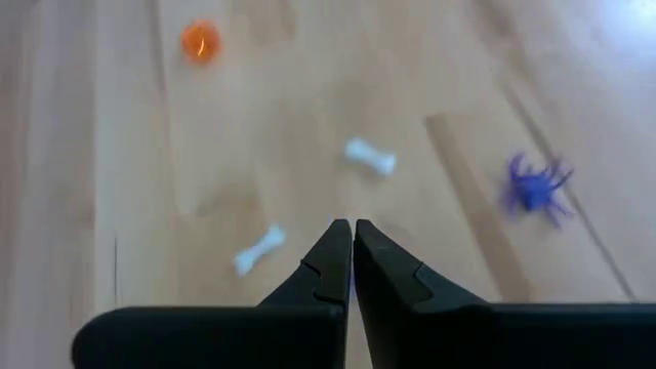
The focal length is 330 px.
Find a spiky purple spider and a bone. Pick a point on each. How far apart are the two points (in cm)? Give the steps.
Spiky purple spider: at (531, 186), depth ≈ 14.3 cm
Bone: at (272, 240), depth ≈ 15.0 cm
Offset across the image ≈ 11.6 cm
Depth offset = 15.0 − 14.3 = 0.7 cm
Total distance = √(offset across the image² + depth offset²) = √(11.6² + 0.7²) = 11.6 cm
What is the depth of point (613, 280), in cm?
12.7
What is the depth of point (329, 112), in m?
0.171
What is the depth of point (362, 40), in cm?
18.5
